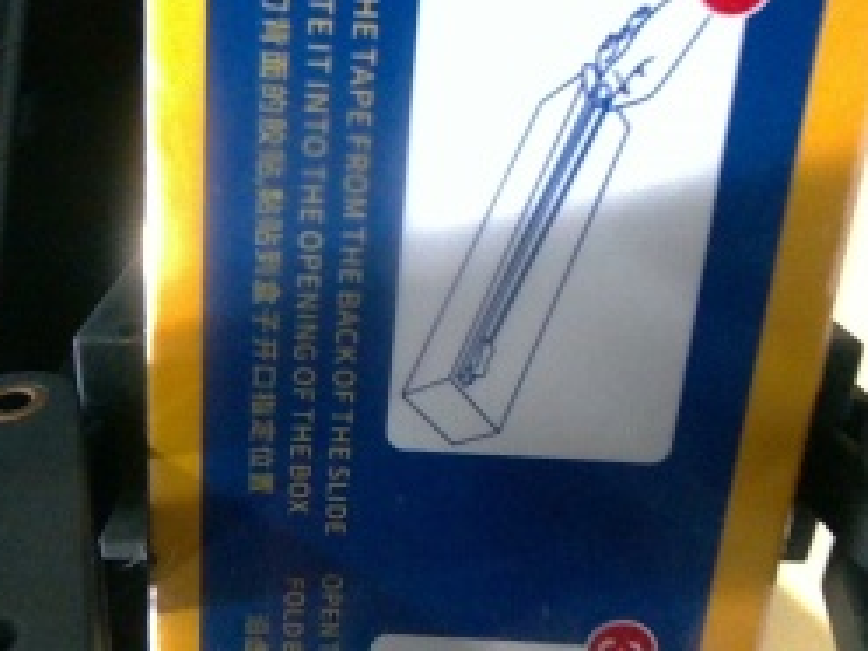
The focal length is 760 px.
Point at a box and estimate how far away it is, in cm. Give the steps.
Position in the image: (519, 22)
Opposite edges: (148, 230), (841, 230)
Apparent span = 841 - 148 = 693 px
Actual span ≈ 6.2 cm
Distance = focal length · actual span / apparent span = 760 · 6.2 / 693 = 6.8 cm
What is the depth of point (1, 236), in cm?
85.0
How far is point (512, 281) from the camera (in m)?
0.069
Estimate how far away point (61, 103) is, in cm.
85.0
